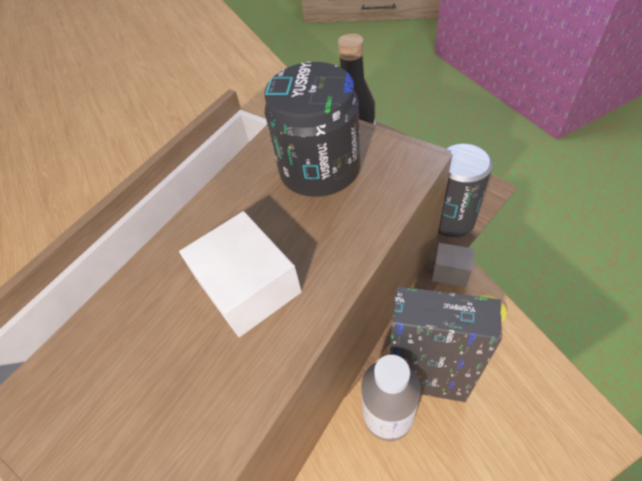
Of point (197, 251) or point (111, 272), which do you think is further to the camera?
point (111, 272)

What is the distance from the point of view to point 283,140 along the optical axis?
15.86 inches

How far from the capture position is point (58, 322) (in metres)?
0.499

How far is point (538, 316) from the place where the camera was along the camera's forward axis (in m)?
1.187

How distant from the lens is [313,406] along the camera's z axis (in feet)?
1.337

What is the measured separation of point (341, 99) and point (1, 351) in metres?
0.424

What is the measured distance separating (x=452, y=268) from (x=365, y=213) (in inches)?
6.96

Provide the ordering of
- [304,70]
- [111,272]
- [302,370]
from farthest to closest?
[111,272] → [304,70] → [302,370]

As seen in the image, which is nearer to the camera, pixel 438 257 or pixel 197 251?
pixel 197 251

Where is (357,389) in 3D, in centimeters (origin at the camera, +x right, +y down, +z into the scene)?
(4.3, 17.5, 51.8)

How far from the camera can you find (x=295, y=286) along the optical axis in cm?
38.2

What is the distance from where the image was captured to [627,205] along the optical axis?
137.0 cm

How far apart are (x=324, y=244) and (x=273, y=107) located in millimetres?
135

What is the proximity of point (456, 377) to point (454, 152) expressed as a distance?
27.5 cm

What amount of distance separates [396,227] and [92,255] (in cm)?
34.2

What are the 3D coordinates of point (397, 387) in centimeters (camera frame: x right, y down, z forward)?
(6.5, 12.5, 37.5)

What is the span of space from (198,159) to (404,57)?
5.343ft

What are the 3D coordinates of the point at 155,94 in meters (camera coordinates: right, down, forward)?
(-0.342, -0.300, 0.911)

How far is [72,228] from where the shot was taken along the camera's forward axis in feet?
1.577

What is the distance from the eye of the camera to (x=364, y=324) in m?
0.449

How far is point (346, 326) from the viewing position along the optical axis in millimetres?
394

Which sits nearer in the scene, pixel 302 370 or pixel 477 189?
pixel 302 370

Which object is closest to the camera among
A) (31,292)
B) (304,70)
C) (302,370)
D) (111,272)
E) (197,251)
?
(302,370)
